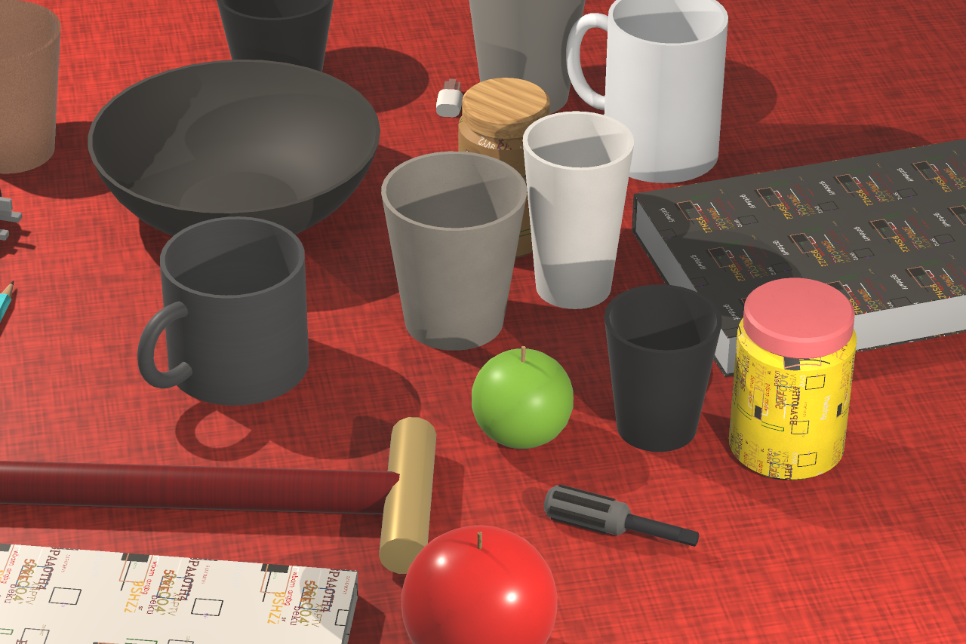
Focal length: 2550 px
viewer distance to the mug at pixel (660, 81)	1.73 m
point (544, 154) camera depth	1.64 m
point (193, 164) depth (from camera)	1.77 m
point (509, 443) depth (from camera)	1.52 m
range the mug at pixel (660, 81) to the hammer at pixel (254, 489)	0.44 m
